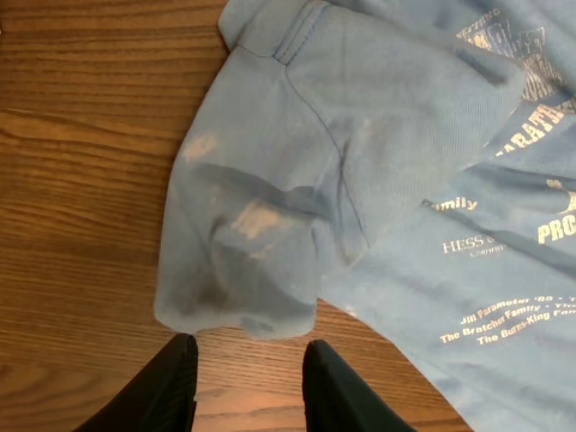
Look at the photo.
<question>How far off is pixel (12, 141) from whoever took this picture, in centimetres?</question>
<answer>Roughly 20 centimetres from the viewpoint.</answer>
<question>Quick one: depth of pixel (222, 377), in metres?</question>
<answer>Around 0.25 metres.</answer>
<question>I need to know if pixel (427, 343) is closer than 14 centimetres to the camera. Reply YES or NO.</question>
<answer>NO</answer>
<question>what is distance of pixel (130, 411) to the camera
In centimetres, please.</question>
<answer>I'd say 6 centimetres.</answer>
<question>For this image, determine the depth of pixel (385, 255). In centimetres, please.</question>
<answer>About 24 centimetres from the camera.</answer>
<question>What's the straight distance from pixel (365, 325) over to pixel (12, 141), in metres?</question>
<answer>Straight line: 0.24 metres.</answer>
